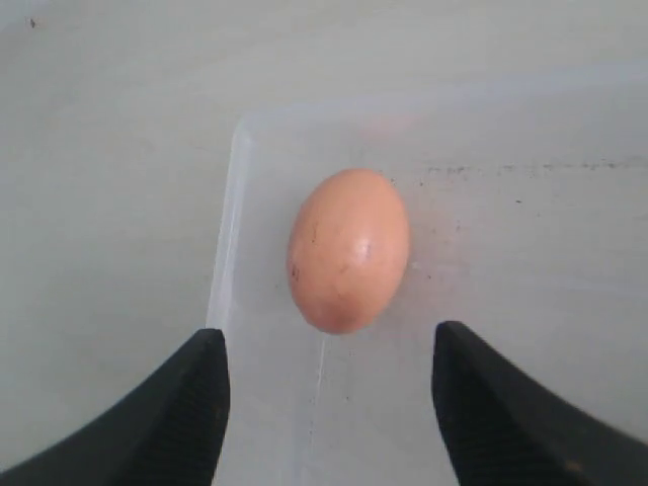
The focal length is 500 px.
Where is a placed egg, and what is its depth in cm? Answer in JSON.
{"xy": [349, 237], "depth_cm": 15.6}
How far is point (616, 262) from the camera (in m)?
0.148
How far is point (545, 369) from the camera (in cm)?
15.5
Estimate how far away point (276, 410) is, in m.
0.217
